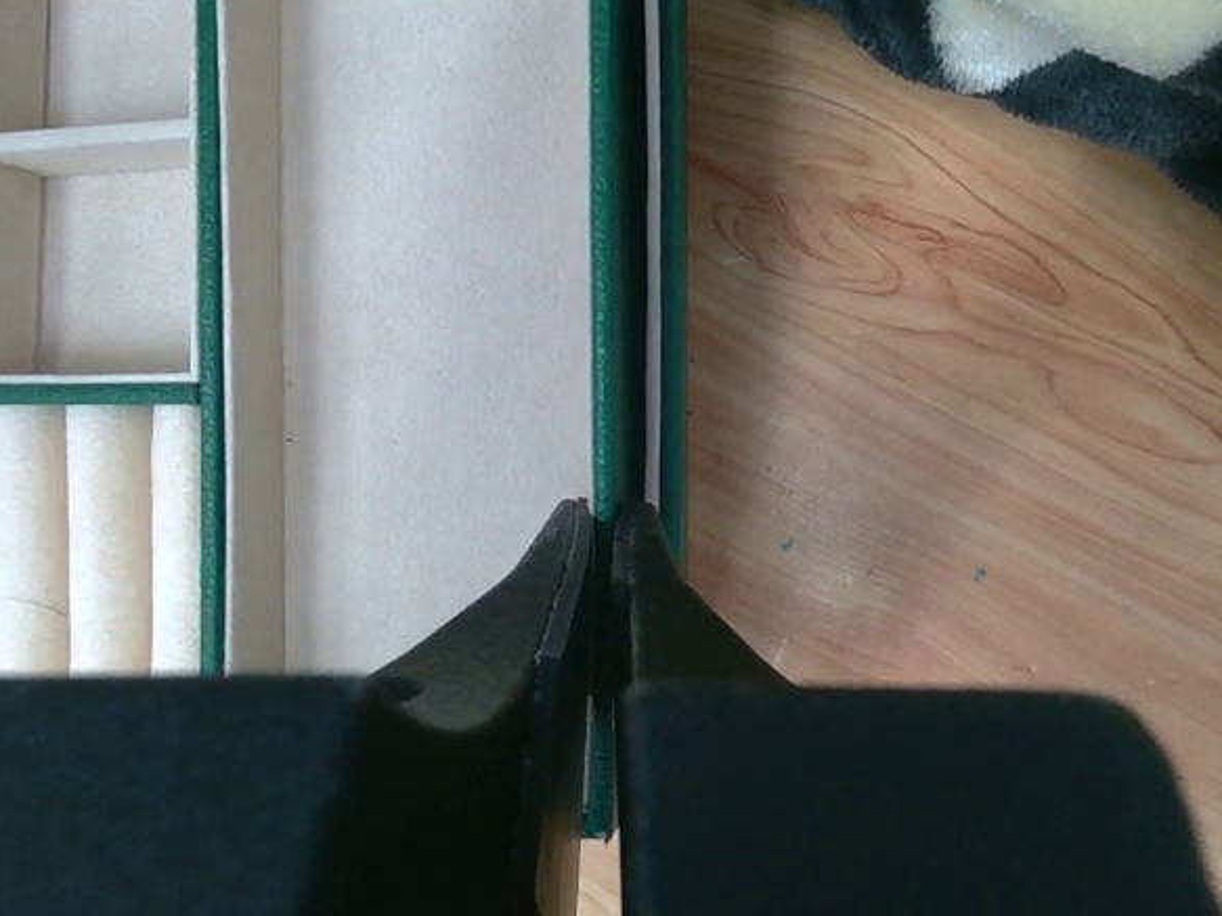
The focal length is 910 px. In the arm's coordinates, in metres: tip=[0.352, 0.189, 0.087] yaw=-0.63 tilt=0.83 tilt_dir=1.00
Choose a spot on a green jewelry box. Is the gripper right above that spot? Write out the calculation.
Green jewelry box: at (223, 170)
Where the gripper would land: (638, 479)
Offset right in the picture ≈ -0.062 m
Offset up in the picture ≈ 0.058 m
Picture right, in the arm's axes = (cos(yaw), sin(yaw)) = (cos(-0.63), sin(-0.63)) = (0.808, -0.589)
Picture up, in the arm's axes = (-sin(yaw), cos(yaw)) = (0.589, 0.808)
Move = offset right × picture right + offset up × picture up = -0.062 × (0.808, -0.589) + 0.058 × (0.589, 0.808) = (-0.016, 0.083) m
Target = tip + move = (0.352, 0.189) + (-0.016, 0.083) = (0.336, 0.272) m
Length of the move = √((-0.016)² + 0.083²) = 0.085 m
Lined up (within 0.02 m)? 0.085 ≥ 0.02, so no
